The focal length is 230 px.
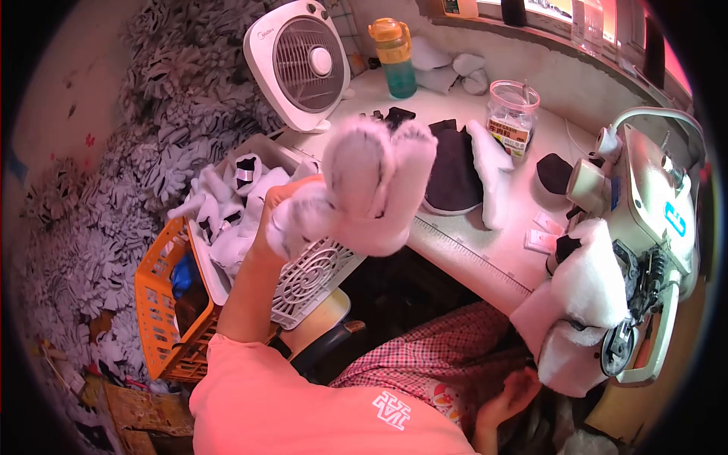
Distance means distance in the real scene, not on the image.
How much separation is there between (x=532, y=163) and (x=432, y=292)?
721 mm

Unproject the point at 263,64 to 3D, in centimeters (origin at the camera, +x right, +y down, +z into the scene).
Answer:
(-20.4, -33.5, 37.8)

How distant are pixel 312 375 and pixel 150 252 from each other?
2.830 ft

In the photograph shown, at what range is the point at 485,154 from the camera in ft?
1.047

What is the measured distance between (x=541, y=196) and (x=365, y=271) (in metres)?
0.916

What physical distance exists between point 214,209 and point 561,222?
0.746 meters

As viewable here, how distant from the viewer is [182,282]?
24.79 inches

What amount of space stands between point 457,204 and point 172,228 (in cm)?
83.0

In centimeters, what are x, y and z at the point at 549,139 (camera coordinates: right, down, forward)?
(44.6, -19.7, 38.6)

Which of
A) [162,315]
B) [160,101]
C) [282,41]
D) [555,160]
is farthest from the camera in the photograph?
[160,101]

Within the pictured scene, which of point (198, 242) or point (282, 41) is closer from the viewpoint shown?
point (282, 41)

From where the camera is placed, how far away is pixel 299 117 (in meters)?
0.531

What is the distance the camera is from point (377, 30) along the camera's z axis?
16.23 inches

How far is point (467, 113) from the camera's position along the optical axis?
0.470 m

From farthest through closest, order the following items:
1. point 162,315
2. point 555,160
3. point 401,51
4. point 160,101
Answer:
point 160,101, point 162,315, point 401,51, point 555,160

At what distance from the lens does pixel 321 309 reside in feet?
1.962

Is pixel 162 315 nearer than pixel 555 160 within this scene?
No

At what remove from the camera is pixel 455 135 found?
14.79 inches

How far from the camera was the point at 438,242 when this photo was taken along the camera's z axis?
36.1 centimetres

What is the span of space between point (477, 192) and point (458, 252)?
0.335 feet

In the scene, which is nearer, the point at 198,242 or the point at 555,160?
the point at 555,160

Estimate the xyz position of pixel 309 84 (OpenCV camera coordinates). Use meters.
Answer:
(-0.128, -0.348, 0.505)

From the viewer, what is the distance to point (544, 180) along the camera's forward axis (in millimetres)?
312
